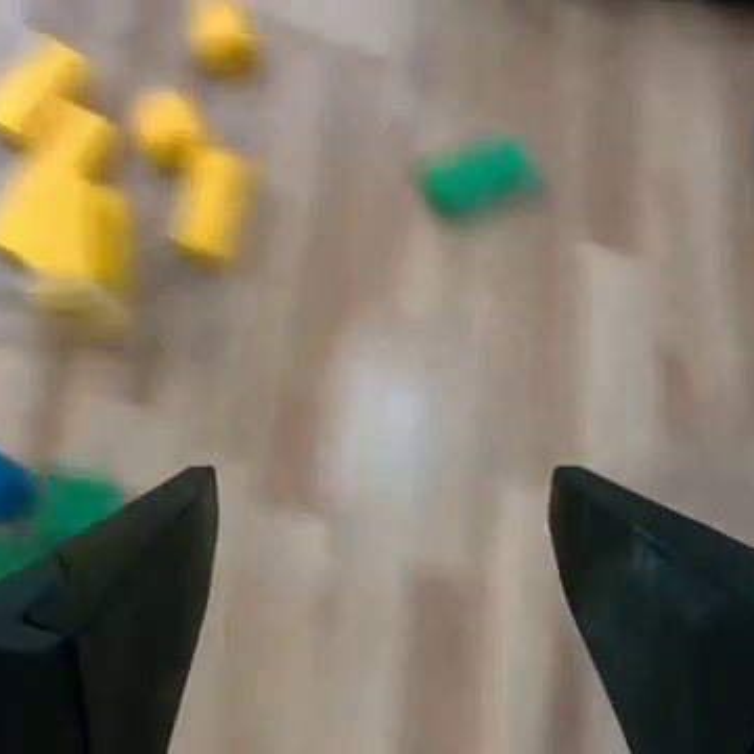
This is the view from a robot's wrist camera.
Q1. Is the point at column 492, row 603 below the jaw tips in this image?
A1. yes

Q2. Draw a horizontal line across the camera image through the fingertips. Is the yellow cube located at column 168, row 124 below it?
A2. no

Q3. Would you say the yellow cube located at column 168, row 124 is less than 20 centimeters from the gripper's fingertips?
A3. no

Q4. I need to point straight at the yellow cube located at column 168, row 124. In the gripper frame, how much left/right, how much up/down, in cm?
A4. left: 9.7 and up: 6.2

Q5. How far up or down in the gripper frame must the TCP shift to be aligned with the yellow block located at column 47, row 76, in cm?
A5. up: 8.7

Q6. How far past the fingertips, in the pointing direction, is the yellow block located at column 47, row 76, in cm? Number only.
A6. 30.3

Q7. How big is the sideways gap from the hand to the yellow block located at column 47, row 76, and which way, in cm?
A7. left: 16.5

